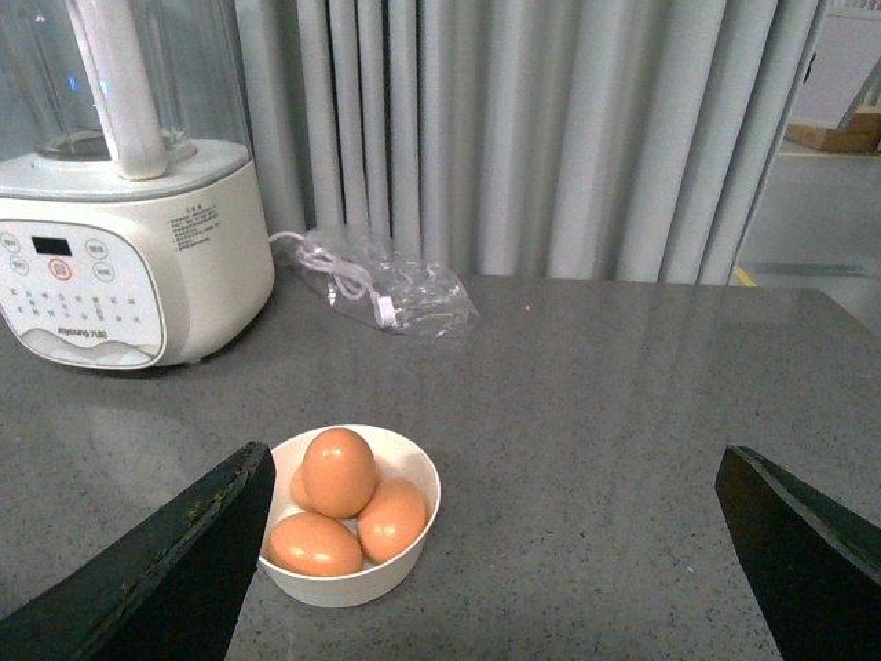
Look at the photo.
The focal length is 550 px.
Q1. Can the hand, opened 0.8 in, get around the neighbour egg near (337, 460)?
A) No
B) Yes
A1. A

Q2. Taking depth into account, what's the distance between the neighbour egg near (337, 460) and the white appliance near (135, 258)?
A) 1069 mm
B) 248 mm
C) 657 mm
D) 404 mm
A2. B

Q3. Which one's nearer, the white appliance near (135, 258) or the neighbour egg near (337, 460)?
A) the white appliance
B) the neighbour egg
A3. B

